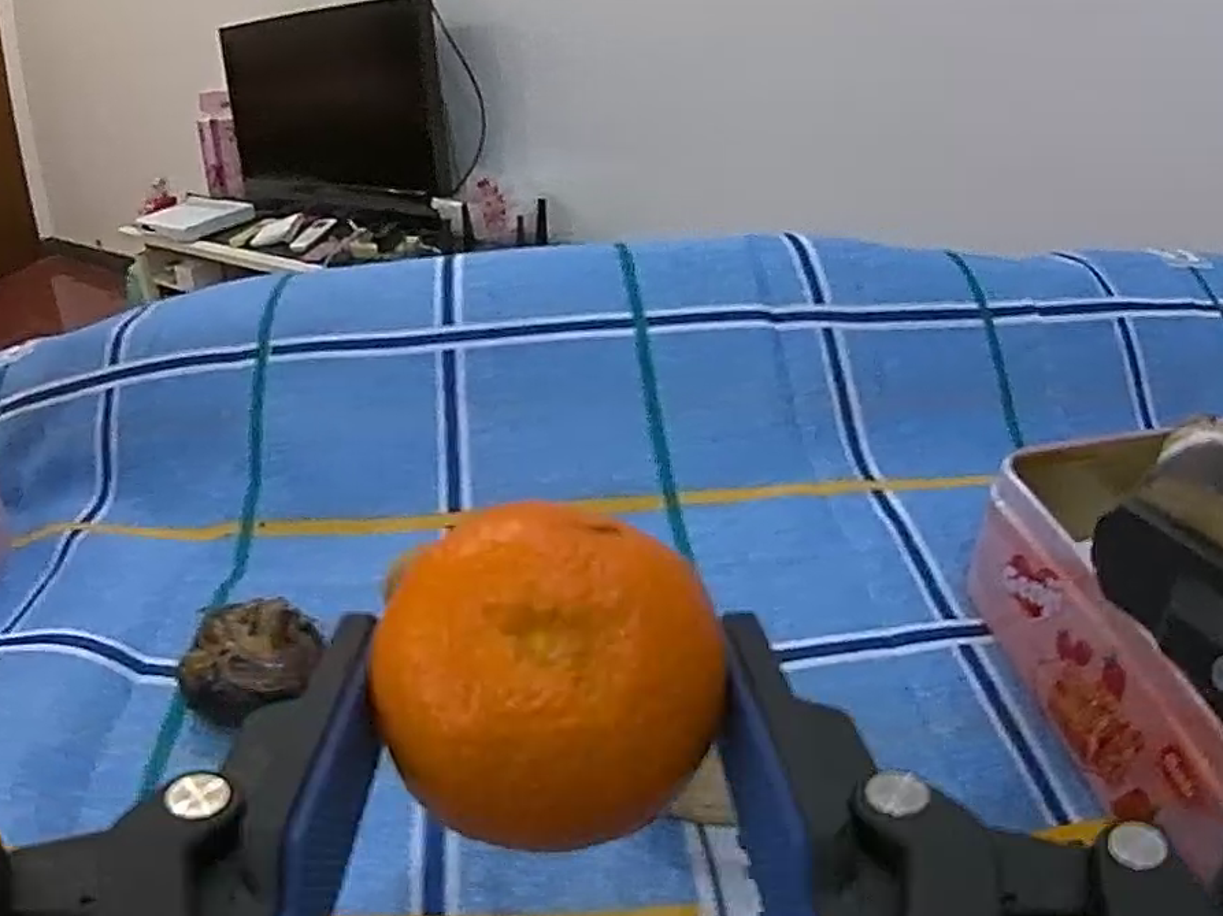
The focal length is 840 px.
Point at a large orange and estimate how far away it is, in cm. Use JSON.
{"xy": [544, 652], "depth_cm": 9.3}
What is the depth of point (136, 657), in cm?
23.4
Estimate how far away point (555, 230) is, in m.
1.743
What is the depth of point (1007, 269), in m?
0.348
